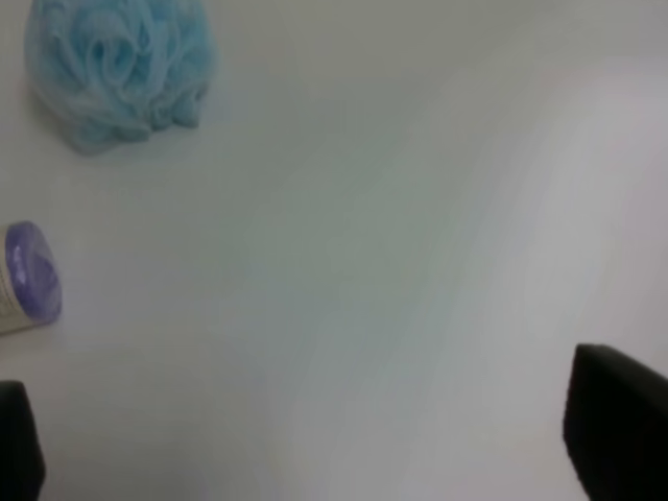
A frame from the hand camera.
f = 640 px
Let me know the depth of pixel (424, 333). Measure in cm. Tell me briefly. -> It's about 40.2cm away.
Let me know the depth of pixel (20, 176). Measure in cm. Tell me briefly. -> It's about 46.0cm away.
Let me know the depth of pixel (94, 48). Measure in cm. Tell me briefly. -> It's about 41.7cm away.
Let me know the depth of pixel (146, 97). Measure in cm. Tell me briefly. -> It's about 43.5cm away.
